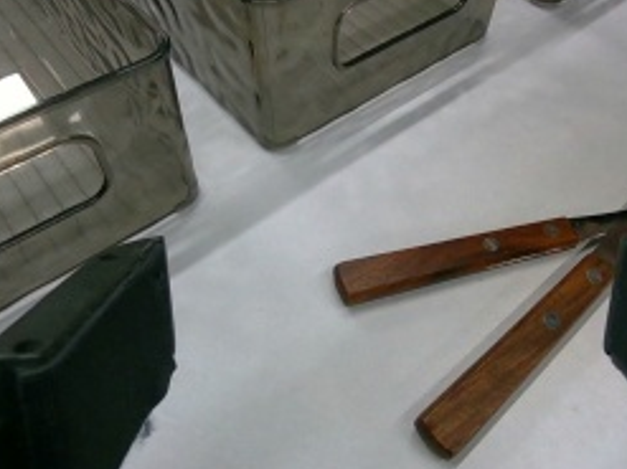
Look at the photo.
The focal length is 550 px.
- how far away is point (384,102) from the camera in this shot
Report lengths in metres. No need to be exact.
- 0.27 metres
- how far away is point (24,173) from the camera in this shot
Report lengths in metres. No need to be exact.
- 0.24 metres
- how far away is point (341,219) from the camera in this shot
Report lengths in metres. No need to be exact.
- 0.23 metres
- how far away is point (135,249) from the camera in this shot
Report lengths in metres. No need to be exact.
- 0.09 metres
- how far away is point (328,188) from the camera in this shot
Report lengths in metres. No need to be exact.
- 0.24 metres
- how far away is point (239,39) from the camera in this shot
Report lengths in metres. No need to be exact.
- 0.21 metres
